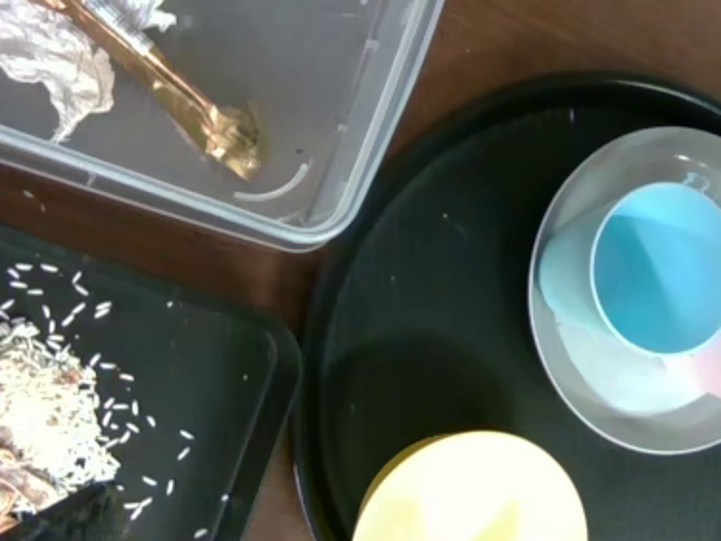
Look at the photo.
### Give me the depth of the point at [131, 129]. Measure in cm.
31.1cm

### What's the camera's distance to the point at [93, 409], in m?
0.310m

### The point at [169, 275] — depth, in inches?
12.6in

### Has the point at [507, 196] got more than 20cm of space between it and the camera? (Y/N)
Y

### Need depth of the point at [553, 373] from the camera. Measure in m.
0.332m

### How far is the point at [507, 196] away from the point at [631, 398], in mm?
140mm

